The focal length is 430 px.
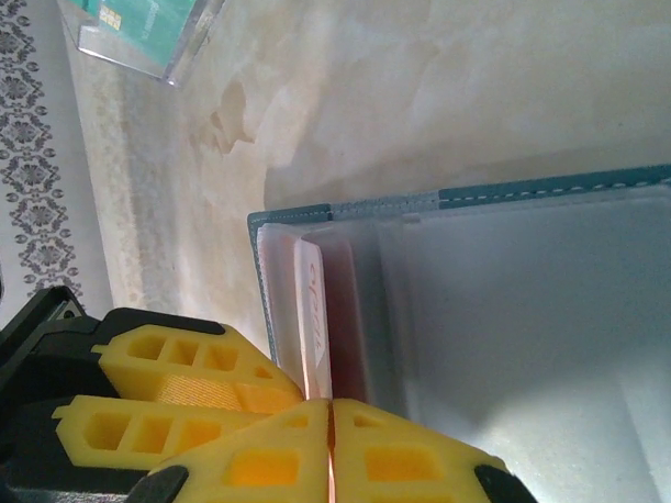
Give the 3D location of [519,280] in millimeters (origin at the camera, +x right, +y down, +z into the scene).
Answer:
(31, 5, 74)

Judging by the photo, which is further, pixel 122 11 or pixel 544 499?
pixel 122 11

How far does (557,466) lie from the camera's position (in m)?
0.08

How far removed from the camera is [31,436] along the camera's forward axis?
104 millimetres

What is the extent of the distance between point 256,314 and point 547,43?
0.16 m

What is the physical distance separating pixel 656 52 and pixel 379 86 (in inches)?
2.36

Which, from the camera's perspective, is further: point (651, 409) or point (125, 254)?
point (125, 254)

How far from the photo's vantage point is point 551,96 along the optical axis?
7.6 cm

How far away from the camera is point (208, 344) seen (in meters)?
0.14

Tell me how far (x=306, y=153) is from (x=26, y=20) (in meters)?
0.69

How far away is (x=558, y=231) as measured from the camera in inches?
2.70

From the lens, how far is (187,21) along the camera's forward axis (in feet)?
0.60

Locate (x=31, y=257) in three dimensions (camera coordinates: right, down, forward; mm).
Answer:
(-446, 9, 622)

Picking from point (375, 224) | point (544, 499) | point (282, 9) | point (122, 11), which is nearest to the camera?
point (544, 499)

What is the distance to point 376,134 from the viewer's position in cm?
11.4

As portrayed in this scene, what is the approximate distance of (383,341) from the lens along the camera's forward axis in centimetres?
10.3

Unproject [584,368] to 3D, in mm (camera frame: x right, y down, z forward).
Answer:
(39, 18, 67)

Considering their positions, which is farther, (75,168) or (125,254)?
(75,168)

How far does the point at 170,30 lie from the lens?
191 mm

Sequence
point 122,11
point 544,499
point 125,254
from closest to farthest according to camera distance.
point 544,499 → point 122,11 → point 125,254

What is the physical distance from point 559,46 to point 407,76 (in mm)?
36

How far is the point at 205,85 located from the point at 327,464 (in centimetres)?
18.6

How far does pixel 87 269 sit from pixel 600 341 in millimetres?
734
